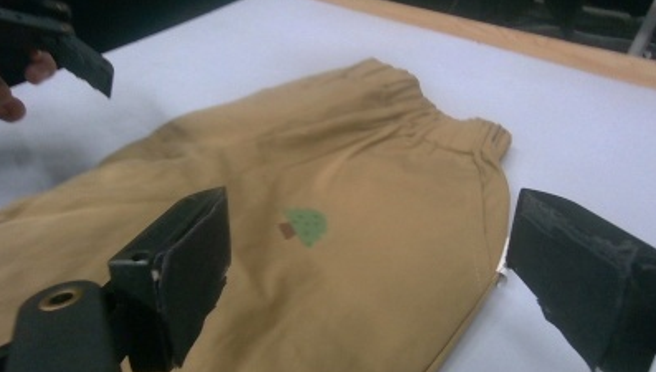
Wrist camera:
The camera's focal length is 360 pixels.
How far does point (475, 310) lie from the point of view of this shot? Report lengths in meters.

0.190

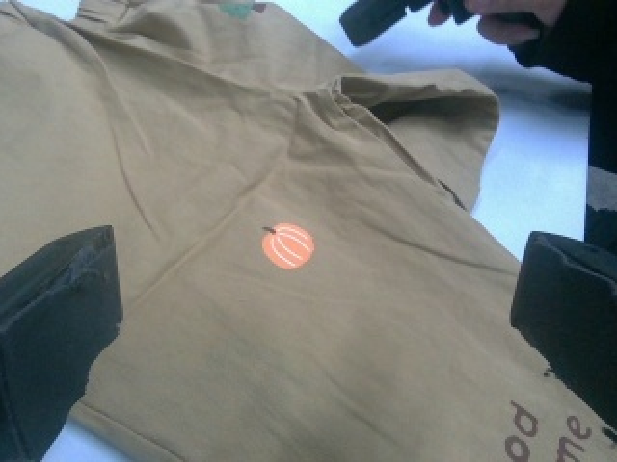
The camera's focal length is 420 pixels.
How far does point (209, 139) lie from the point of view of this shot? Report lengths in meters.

0.243

